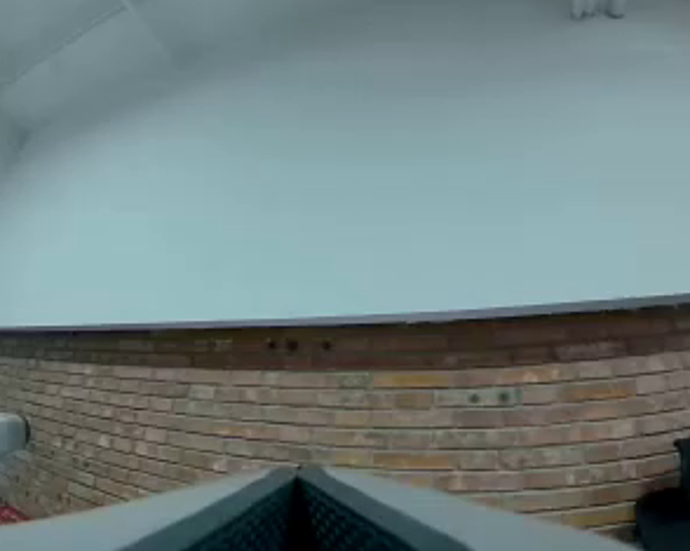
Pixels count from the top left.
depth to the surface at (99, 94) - 204 cm
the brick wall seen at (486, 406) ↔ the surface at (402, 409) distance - 26 cm
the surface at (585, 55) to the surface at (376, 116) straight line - 105 cm
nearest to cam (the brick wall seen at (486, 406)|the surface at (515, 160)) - the brick wall seen at (486, 406)
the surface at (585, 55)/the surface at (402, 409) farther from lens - the surface at (585, 55)
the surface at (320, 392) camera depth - 113 cm
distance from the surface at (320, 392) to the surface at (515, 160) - 105 cm
